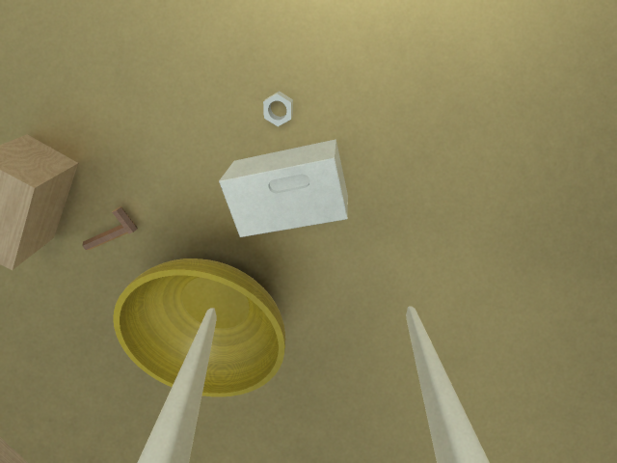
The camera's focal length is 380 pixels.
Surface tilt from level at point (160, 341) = 55 degrees
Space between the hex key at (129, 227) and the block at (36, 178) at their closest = 2.1 cm
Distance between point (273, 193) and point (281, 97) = 5.4 cm
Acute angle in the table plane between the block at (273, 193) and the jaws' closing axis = 13 degrees
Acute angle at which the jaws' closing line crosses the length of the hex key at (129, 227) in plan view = 25 degrees
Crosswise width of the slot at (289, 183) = 0.8 cm
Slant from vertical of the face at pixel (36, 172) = 0 degrees
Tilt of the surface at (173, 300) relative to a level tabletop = 29 degrees
